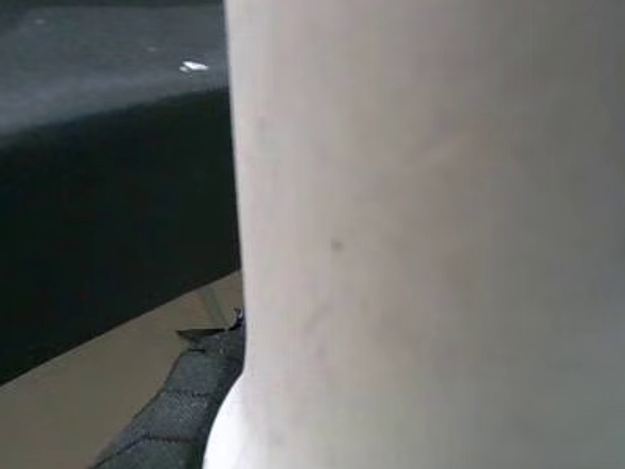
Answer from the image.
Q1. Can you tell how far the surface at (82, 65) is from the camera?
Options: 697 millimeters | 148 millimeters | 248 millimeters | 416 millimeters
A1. 248 millimeters

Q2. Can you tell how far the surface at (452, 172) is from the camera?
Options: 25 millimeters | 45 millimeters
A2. 45 millimeters

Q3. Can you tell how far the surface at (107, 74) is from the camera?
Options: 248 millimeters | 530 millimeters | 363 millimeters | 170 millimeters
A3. 248 millimeters

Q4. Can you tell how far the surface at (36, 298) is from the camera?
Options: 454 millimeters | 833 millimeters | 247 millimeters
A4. 247 millimeters

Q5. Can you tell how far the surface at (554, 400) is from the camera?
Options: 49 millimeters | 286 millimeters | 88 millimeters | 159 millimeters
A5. 49 millimeters

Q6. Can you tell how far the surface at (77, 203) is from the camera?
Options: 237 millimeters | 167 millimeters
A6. 237 millimeters

